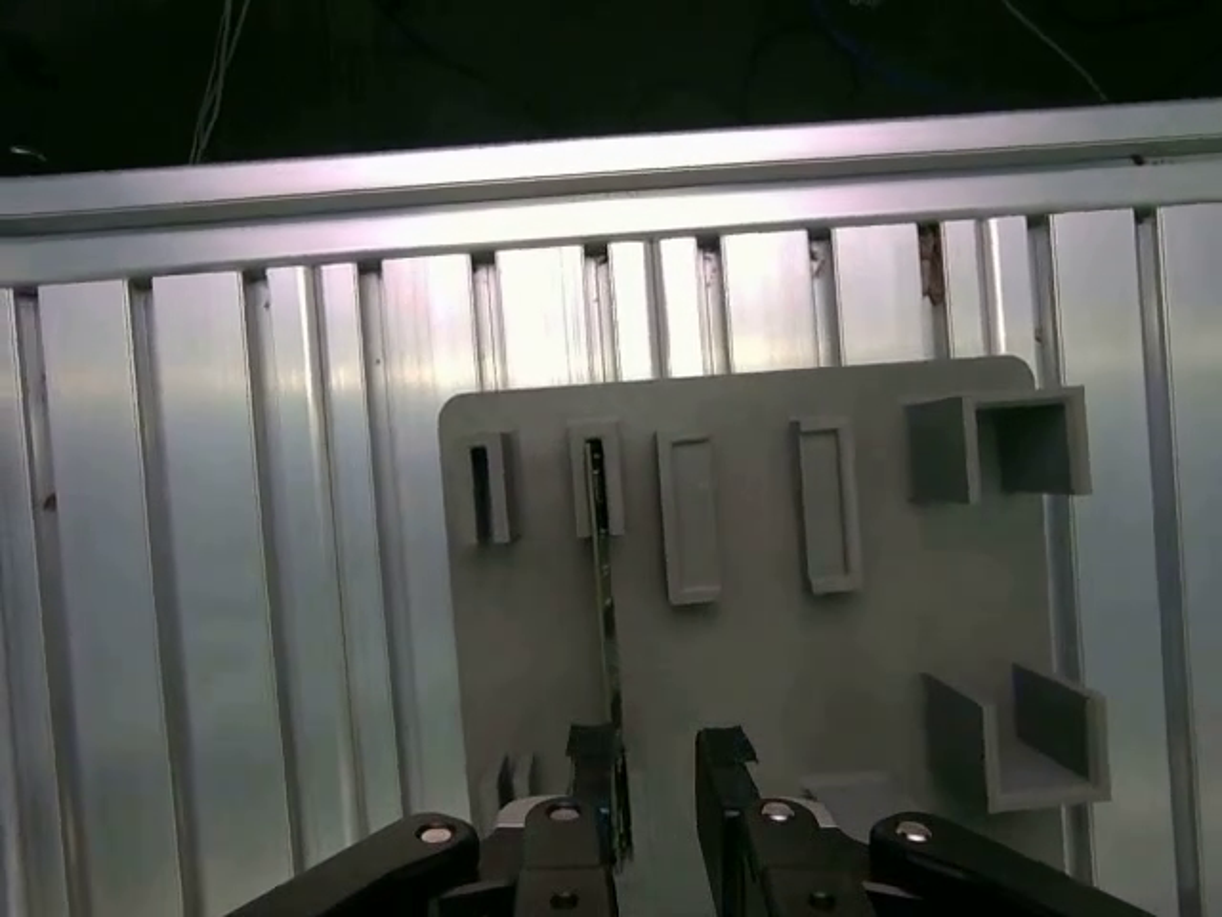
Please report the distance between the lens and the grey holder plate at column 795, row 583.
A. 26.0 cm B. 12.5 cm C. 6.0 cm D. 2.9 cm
A

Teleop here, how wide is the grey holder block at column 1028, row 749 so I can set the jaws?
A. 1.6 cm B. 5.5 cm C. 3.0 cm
B

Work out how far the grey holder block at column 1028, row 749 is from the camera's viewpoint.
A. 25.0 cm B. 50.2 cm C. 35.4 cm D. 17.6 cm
A

